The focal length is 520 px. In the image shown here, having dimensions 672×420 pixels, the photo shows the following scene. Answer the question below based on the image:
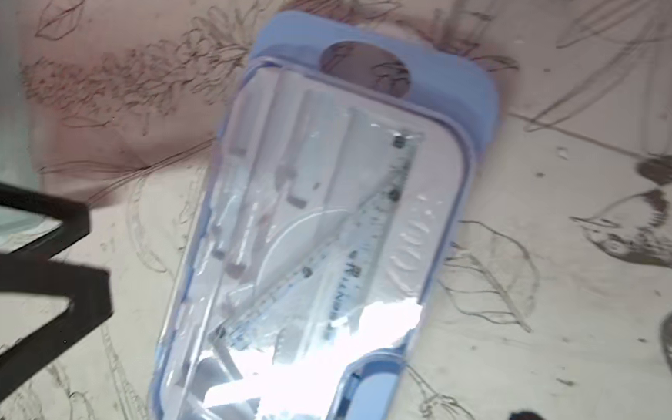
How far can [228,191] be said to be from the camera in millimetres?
231

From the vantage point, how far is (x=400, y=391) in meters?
0.238

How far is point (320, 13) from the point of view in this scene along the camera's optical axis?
225 mm

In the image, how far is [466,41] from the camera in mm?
210

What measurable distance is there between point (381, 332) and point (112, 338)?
15.8 centimetres

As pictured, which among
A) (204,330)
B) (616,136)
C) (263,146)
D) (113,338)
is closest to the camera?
(616,136)

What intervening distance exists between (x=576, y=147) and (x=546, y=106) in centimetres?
1.7

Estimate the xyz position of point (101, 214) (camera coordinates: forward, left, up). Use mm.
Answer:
(274, 131, -2)

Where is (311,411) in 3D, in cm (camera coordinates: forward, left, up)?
(23.1, 1.3, -7.8)

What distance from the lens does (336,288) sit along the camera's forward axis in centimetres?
22.3

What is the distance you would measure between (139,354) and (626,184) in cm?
23.5

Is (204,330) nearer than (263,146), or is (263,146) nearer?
(263,146)

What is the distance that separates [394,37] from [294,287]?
0.344 feet

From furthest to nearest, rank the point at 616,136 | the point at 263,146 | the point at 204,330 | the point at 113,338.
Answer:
the point at 113,338, the point at 204,330, the point at 263,146, the point at 616,136

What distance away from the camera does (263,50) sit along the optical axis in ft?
0.717

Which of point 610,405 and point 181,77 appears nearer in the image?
point 610,405

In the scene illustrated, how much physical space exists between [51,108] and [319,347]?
0.650ft

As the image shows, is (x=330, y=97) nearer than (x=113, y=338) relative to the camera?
Yes

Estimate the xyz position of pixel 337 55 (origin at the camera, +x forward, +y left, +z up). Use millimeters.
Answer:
(219, 1, 62)

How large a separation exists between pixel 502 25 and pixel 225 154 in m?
0.122

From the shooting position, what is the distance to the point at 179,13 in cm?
24.4

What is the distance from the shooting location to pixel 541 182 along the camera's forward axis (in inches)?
8.23

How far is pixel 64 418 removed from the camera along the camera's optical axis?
0.300 meters
